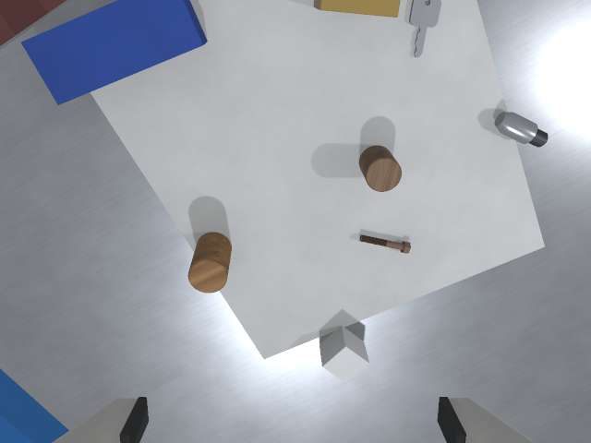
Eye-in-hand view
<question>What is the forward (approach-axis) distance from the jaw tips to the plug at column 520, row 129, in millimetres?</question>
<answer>249</answer>
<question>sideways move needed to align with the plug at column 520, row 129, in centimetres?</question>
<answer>right 16.9</answer>
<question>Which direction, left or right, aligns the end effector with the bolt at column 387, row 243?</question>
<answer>right</answer>
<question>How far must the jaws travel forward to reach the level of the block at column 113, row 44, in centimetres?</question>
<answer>21.9</answer>
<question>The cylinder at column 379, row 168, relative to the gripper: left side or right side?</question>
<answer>right</answer>
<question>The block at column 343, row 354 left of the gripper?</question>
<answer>No.</answer>
